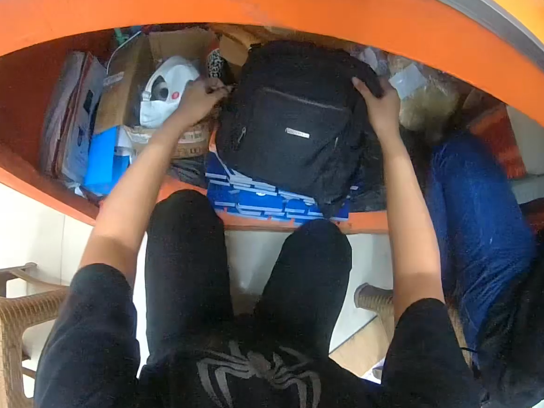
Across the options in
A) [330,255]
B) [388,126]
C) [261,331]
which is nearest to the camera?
[388,126]

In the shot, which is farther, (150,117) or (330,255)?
(330,255)

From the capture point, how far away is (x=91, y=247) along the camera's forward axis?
0.949 feet

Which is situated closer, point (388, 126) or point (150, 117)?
point (388, 126)

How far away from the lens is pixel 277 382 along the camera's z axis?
24.6cm

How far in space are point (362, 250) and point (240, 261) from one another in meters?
0.43

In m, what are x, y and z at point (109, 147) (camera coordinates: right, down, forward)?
(-0.383, -0.142, 0.596)

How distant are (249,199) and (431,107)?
0.71 m

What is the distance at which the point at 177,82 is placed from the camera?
56.9cm

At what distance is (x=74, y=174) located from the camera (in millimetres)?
546

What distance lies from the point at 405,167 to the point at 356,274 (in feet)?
2.15

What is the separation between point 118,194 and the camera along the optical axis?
1.087ft

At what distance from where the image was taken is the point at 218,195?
0.72m

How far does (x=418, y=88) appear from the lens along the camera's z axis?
828mm

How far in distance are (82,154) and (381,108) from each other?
2.136 feet

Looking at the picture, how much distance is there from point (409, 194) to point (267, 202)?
41.1 centimetres

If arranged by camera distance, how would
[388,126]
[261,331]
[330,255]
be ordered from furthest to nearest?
[330,255], [261,331], [388,126]

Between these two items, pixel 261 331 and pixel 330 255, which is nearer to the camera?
pixel 261 331

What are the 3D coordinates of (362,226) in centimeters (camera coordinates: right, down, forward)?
(26.5, 6.3, 81.3)

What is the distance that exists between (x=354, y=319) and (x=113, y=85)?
3.392 ft

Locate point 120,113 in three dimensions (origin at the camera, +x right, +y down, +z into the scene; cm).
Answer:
(-34.7, -21.8, 57.6)

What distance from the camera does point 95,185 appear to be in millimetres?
593

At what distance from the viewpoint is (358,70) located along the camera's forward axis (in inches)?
17.63
